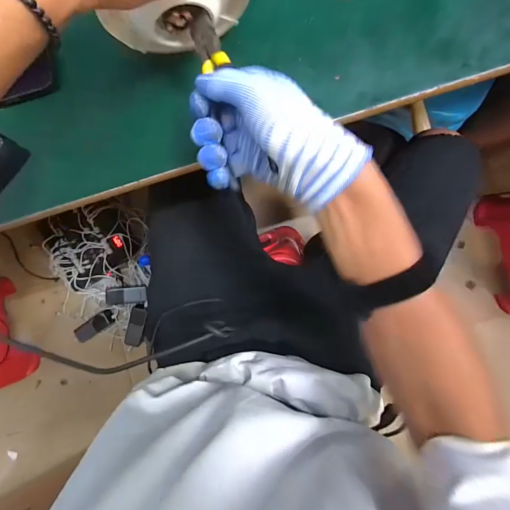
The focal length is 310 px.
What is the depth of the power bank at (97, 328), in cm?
111.8
